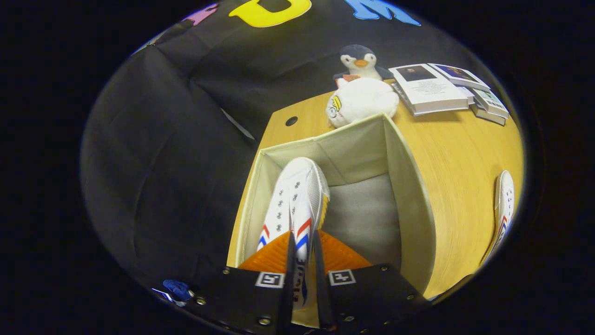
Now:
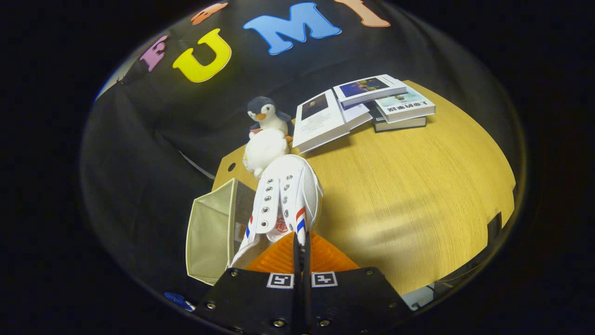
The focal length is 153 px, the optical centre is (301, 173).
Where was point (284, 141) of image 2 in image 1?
[395, 94]
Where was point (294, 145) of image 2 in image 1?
[412, 102]
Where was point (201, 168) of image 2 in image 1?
[240, 124]
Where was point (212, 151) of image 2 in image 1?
[262, 104]
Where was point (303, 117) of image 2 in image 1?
[407, 79]
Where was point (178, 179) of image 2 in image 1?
[211, 135]
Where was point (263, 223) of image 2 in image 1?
moved
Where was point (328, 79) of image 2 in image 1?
[412, 54]
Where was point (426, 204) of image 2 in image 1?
out of view
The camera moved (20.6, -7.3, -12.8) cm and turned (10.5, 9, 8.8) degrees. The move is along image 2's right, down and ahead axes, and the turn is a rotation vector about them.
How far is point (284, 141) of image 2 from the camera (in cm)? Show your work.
In image 1: (395, 94)
Lens distortion: too large to triangulate
Depth by eye ~ 46.9 cm
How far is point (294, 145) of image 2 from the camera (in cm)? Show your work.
In image 1: (412, 102)
Lens distortion: too large to triangulate
Depth by eye ~ 43.2 cm
